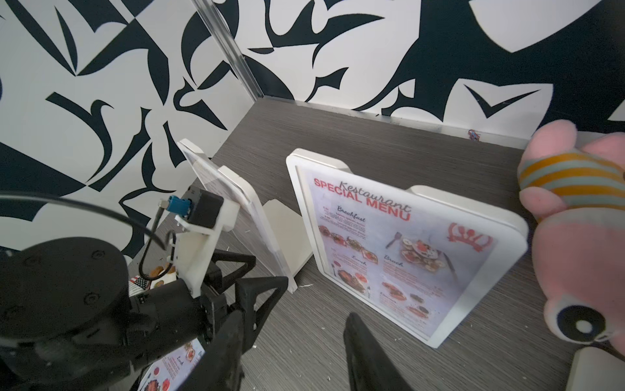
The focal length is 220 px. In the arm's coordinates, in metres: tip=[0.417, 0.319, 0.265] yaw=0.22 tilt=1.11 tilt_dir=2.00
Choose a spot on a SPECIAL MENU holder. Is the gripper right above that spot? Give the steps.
SPECIAL MENU holder: at (405, 243)
Spot straight below the gripper: (375, 347)
Offset right in the picture ≈ 0.054 m
Offset up in the picture ≈ 0.055 m
Picture right, in the arm's axes = (cos(yaw), sin(yaw)) = (cos(0.22), sin(0.22)) = (0.976, 0.218)
Picture up, in the arm's axes = (-sin(yaw), cos(yaw)) = (-0.218, 0.976)
Move = offset right · picture right + offset up · picture up = 0.054 · (0.976, 0.218) + 0.055 · (-0.218, 0.976) = (0.041, 0.065) m
Goal = tip + move = (0.417, 0.319) + (0.041, 0.065) = (0.458, 0.384) m
Length of the move = √(0.041² + 0.065²) = 0.077 m
Lined up (within 0.02 m)? 0.077 ≥ 0.02, so no
